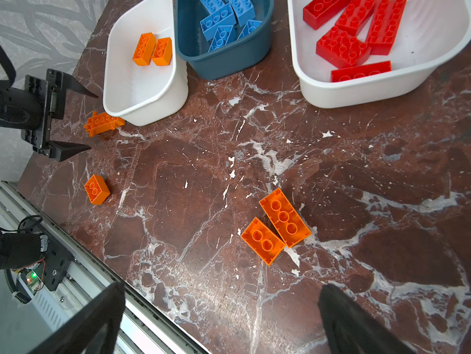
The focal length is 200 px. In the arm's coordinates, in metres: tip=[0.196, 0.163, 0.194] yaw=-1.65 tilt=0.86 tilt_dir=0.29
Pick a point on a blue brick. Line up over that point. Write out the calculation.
Blue brick: at (223, 17)
Going straight down, the gripper lands at: (270, 265)
Offset right in the image ≈ -0.049 m
Offset up in the image ≈ 0.402 m
Image right, in the arm's axes = (cos(yaw), sin(yaw)) = (cos(-1.65), sin(-1.65)) = (-0.079, -0.997)
Image up, in the arm's axes = (-sin(yaw), cos(yaw)) = (0.997, -0.079)
Move = offset right × image right + offset up × image up = -0.049 × (-0.079, -0.997) + 0.402 × (0.997, -0.079) = (0.405, 0.017) m
Target = tip + move = (0.196, 0.163) + (0.405, 0.017) = (0.601, 0.180) m
Distance to move = √(0.405² + 0.017²) = 0.405 m
Lined up before moving (within 0.02 m)? 0.405 ≥ 0.02, so no
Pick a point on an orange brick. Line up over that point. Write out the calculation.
Orange brick: at (288, 223)
Going straight down, the gripper lands at: (270, 265)
Offset right in the image ≈ 0.026 m
Offset up in the image ≈ 0.045 m
Image right, in the arm's axes = (cos(yaw), sin(yaw)) = (cos(-1.65), sin(-1.65)) = (-0.079, -0.997)
Image up, in the arm's axes = (-sin(yaw), cos(yaw)) = (0.997, -0.079)
Move = offset right × image right + offset up × image up = 0.026 × (-0.079, -0.997) + 0.045 × (0.997, -0.079) = (0.043, -0.029) m
Target = tip + move = (0.196, 0.163) + (0.043, -0.029) = (0.239, 0.134) m
Distance to move = √(0.043² + (-0.029)²) = 0.052 m
Lined up before moving (within 0.02 m)? 0.052 ≥ 0.02, so no
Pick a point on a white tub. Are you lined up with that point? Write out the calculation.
White tub: at (439, 24)
Going straight down, the gripper lands at: (270, 265)
Offset right in the image ≈ 0.212 m
Offset up in the image ≈ 0.244 m
Image right, in the arm's axes = (cos(yaw), sin(yaw)) = (cos(-1.65), sin(-1.65)) = (-0.079, -0.997)
Image up, in the arm's axes = (-sin(yaw), cos(yaw)) = (0.997, -0.079)
Move = offset right × image right + offset up × image up = 0.212 × (-0.079, -0.997) + 0.244 × (0.997, -0.079) = (0.227, -0.231) m
Target = tip + move = (0.196, 0.163) + (0.227, -0.231) = (0.423, -0.068) m
Distance to move = √(0.227² + (-0.231)²) = 0.324 m
Lined up (within 0.02 m)? 0.324 ≥ 0.02, so no
